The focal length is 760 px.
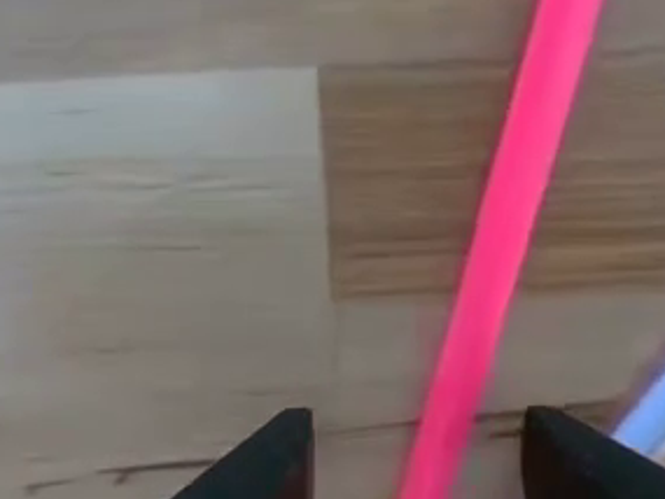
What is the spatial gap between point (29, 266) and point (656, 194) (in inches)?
3.34

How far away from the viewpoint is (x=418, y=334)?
0.105m

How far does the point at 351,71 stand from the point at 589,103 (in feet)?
0.099

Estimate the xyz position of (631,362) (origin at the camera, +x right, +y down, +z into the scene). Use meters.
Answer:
(0.043, 0.016, 0.106)

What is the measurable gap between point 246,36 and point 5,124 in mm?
33

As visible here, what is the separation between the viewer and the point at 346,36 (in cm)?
9.5

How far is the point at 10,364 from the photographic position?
108 millimetres

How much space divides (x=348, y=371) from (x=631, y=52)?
0.056m

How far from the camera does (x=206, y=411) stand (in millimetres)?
110

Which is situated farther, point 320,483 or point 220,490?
point 320,483

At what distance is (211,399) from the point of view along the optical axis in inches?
4.30

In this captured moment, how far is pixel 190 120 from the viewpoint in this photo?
0.322 feet

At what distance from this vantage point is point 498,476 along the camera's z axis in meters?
0.112

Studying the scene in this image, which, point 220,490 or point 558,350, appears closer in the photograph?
point 220,490

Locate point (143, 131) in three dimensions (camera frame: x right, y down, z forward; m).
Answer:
(-0.024, -0.015, 0.099)

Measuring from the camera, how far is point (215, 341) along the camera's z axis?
107 mm

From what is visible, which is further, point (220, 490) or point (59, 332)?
point (59, 332)

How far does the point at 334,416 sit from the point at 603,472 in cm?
4.1

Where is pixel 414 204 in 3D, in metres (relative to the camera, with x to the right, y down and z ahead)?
(0.011, -0.006, 0.100)

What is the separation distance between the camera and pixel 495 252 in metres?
0.100

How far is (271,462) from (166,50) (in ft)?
0.170
